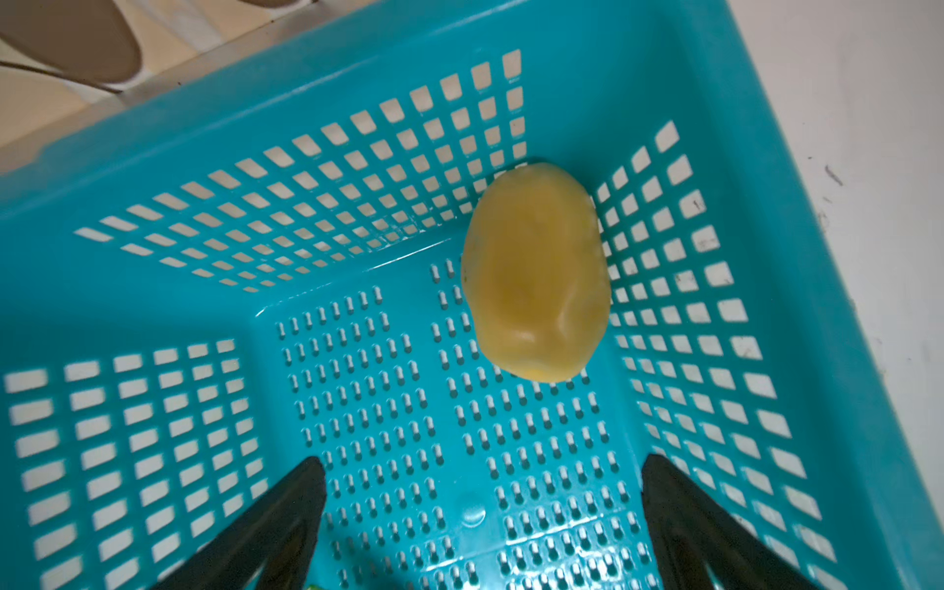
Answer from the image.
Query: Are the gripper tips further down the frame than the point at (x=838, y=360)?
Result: Yes.
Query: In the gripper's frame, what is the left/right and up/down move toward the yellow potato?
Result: 2 cm right and 3 cm up, then it's aligned.
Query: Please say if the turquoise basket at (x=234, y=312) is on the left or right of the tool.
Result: Confirmed: left.
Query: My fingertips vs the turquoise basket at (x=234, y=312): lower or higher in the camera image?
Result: The fingertips are lower in the camera image.
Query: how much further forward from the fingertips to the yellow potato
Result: I'd say 6 cm.
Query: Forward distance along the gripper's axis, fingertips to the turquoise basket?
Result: 10 cm from the fingertips.
